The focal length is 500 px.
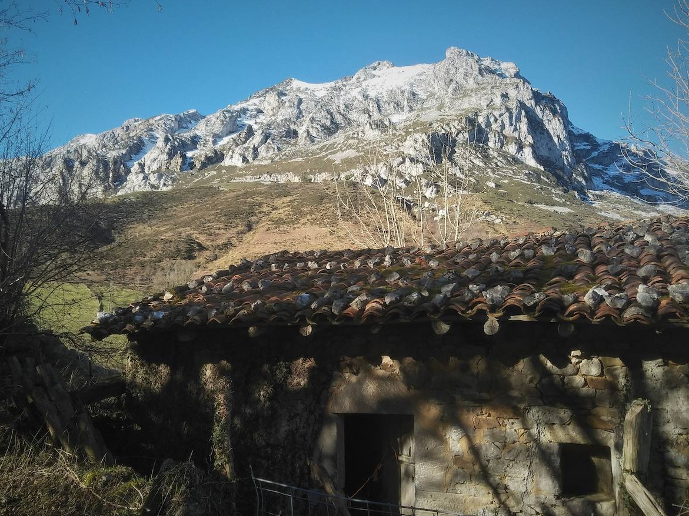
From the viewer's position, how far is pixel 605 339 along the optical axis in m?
4.77

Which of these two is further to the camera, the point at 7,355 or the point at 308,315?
the point at 7,355

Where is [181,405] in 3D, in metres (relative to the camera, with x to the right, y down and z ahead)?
(-2.12, 1.91, 6.44)

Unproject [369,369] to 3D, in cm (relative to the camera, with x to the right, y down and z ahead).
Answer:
(28, 123, 550)

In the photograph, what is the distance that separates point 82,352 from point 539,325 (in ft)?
31.5

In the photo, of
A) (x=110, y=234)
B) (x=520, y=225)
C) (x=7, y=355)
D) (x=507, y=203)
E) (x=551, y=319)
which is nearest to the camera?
(x=551, y=319)

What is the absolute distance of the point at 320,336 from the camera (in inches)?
226

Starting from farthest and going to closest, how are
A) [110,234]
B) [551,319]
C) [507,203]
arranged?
[507,203]
[110,234]
[551,319]

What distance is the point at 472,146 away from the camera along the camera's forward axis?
1719 centimetres

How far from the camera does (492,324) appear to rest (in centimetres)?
456

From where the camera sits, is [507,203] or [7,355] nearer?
[7,355]

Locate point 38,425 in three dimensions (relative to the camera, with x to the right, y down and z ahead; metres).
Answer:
(-3.69, 2.02, 5.94)

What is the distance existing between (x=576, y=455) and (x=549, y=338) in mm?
1292

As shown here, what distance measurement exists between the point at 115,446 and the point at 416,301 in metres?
4.98

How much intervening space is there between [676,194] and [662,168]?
491 mm

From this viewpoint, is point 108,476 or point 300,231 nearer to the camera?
point 108,476

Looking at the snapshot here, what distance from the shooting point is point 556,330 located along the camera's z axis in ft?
16.1

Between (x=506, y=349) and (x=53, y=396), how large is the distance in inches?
198

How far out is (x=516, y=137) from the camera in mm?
78537

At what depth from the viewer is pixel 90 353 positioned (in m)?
10.1

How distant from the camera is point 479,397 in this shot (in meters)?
5.06

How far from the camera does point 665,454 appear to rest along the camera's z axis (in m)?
4.57

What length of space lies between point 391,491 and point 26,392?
4.59 m
